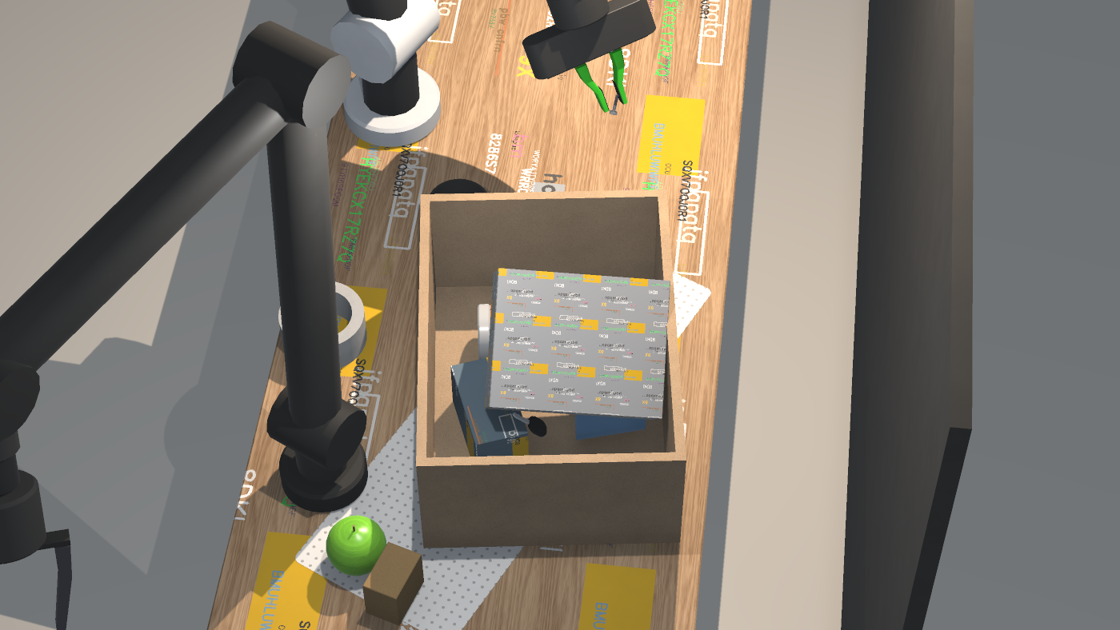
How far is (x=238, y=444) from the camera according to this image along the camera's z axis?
353.0cm

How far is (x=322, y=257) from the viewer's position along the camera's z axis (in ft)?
7.735

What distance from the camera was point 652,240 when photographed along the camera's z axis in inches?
110.35

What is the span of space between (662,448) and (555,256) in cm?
28.9

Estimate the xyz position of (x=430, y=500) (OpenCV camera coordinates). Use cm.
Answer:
(-14.6, 21.0, 254.8)

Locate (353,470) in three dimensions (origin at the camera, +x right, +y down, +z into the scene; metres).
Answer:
(-0.244, 0.183, 2.654)

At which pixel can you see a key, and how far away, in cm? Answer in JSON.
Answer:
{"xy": [534, 424], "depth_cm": 265.1}

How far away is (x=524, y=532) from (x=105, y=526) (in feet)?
3.474

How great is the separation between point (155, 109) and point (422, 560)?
5.408 feet

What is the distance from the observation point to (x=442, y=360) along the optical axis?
279.4cm

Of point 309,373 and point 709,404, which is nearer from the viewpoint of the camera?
point 309,373

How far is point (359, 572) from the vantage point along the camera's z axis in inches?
101.34

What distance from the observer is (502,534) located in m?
2.609

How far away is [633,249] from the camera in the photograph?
110.90 inches

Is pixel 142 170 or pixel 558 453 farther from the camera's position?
pixel 142 170

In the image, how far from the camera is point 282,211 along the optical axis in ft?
7.547

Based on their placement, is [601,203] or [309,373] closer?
[309,373]

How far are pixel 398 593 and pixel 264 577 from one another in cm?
18.1
